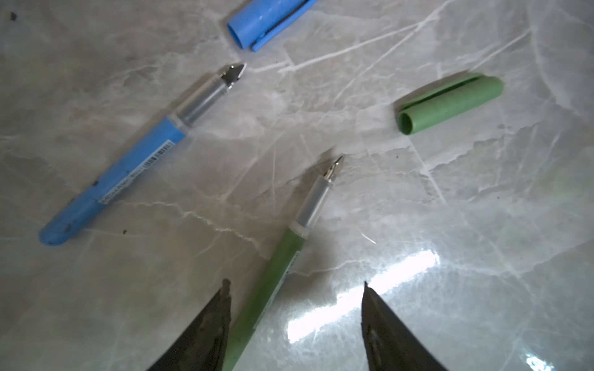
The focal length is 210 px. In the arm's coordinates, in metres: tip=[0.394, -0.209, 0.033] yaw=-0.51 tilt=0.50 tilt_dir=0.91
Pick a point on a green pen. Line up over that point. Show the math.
Green pen: at (289, 244)
Going straight down, the gripper lands at: (293, 281)
Offset right in the picture ≈ -0.003 m
Offset up in the picture ≈ 0.021 m
Picture right, in the arm's axes = (cos(yaw), sin(yaw)) = (cos(-0.51), sin(-0.51)) = (0.873, -0.488)
Picture up, in the arm's axes = (-sin(yaw), cos(yaw)) = (0.488, 0.873)
Move = offset right * picture right + offset up * picture up = -0.003 * (0.873, -0.488) + 0.021 * (0.488, 0.873) = (0.008, 0.020) m
Target = tip + move = (0.394, -0.209) + (0.008, 0.020) = (0.402, -0.189) m
Distance to move = sqrt(0.008^2 + 0.020^2) = 0.022 m
Lined up before the move (within 0.02 m)? 0.022 >= 0.02, so no
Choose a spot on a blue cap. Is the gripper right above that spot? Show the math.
Blue cap: at (267, 19)
Going straight down, the gripper lands at: (293, 281)
Offset right in the picture ≈ -0.013 m
Offset up in the picture ≈ 0.127 m
Picture right, in the arm's axes = (cos(yaw), sin(yaw)) = (cos(-0.51), sin(-0.51)) = (0.873, -0.488)
Picture up, in the arm's axes = (-sin(yaw), cos(yaw)) = (0.488, 0.873)
Move = offset right * picture right + offset up * picture up = -0.013 * (0.873, -0.488) + 0.127 * (0.488, 0.873) = (0.051, 0.117) m
Target = tip + move = (0.394, -0.209) + (0.051, 0.117) = (0.445, -0.092) m
Distance to move = sqrt(0.051^2 + 0.117^2) = 0.128 m
Lined up (within 0.02 m)? 0.128 >= 0.02, so no
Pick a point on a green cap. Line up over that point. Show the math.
Green cap: at (450, 106)
Going straight down, the gripper lands at: (293, 281)
Offset right in the picture ≈ 0.084 m
Offset up in the picture ≈ 0.089 m
Picture right, in the arm's axes = (cos(yaw), sin(yaw)) = (cos(-0.51), sin(-0.51)) = (0.873, -0.488)
Picture up, in the arm's axes = (-sin(yaw), cos(yaw)) = (0.488, 0.873)
Move = offset right * picture right + offset up * picture up = 0.084 * (0.873, -0.488) + 0.089 * (0.488, 0.873) = (0.117, 0.037) m
Target = tip + move = (0.394, -0.209) + (0.117, 0.037) = (0.511, -0.172) m
Distance to move = sqrt(0.117^2 + 0.037^2) = 0.123 m
Lined up before the move (within 0.02 m)? 0.123 >= 0.02, so no
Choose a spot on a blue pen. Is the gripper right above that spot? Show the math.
Blue pen: at (112, 179)
Going straight down, the gripper lands at: (293, 281)
Offset right in the picture ≈ -0.086 m
Offset up in the picture ≈ 0.053 m
Picture right, in the arm's axes = (cos(yaw), sin(yaw)) = (cos(-0.51), sin(-0.51)) = (0.873, -0.488)
Picture up, in the arm's axes = (-sin(yaw), cos(yaw)) = (0.488, 0.873)
Move = offset right * picture right + offset up * picture up = -0.086 * (0.873, -0.488) + 0.053 * (0.488, 0.873) = (-0.049, 0.088) m
Target = tip + move = (0.394, -0.209) + (-0.049, 0.088) = (0.345, -0.121) m
Distance to move = sqrt((-0.049)^2 + 0.088^2) = 0.101 m
Lined up (within 0.02 m)? 0.101 >= 0.02, so no
